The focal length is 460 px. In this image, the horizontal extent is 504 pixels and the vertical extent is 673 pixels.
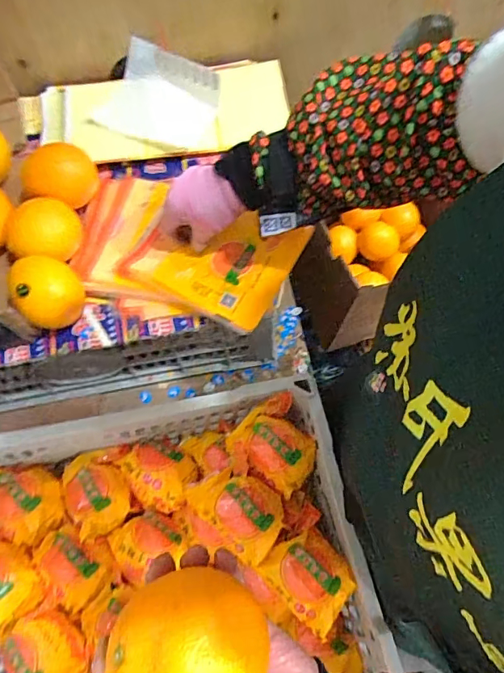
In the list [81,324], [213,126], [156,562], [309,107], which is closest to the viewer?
[156,562]

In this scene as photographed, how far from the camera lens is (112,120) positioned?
0.754 metres

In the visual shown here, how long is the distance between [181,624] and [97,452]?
1.308ft

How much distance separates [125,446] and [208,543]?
6.39 inches

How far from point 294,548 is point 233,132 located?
635 millimetres

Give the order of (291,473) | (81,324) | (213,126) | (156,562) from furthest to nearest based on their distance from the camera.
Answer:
(213,126)
(81,324)
(291,473)
(156,562)

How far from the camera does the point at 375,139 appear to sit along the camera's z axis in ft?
1.392

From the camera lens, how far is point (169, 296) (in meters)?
0.574

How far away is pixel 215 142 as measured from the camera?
78.2cm

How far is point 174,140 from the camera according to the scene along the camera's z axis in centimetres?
78.6

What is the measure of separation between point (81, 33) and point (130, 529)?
76.4 centimetres

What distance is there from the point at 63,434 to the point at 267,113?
56.9 cm

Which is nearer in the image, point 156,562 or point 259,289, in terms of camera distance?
point 156,562

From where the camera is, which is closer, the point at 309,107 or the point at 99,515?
the point at 309,107

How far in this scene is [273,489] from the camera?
1.718 ft

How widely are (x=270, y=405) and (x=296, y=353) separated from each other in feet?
0.760

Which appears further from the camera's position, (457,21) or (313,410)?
(457,21)

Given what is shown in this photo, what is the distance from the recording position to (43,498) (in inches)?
21.41

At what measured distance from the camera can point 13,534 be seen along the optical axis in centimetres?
53.3

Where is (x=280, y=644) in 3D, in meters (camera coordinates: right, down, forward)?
(0.018, 0.191, 0.272)

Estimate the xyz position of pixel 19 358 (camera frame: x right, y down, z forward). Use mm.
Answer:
(-289, 29, 576)

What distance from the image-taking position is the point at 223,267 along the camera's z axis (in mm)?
589

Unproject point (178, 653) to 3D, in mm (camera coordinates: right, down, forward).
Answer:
(-34, 147, 204)
